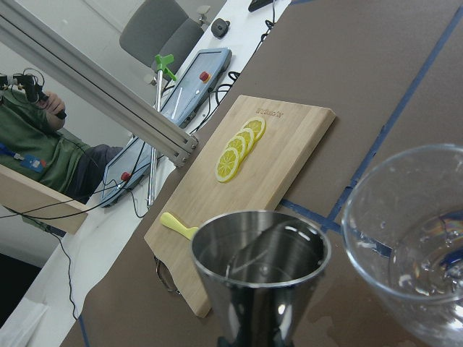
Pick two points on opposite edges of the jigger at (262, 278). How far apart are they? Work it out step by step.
Real span ≈ 5.3 cm
Edge pixels: (201, 278), (318, 278)
Apparent span = 318 − 201 = 117 px
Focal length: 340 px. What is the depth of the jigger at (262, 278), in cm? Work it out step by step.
Depth = focal length × real span / apparent span = 340 × 5.3 / 117 = 15.4 cm
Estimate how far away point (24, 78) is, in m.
1.07
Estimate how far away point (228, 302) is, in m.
0.15
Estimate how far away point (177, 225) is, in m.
0.56
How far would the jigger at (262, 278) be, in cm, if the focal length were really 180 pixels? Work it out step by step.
Depth = focal length × real span / apparent span = 180 × 5.3 / 117 = 8.2 cm
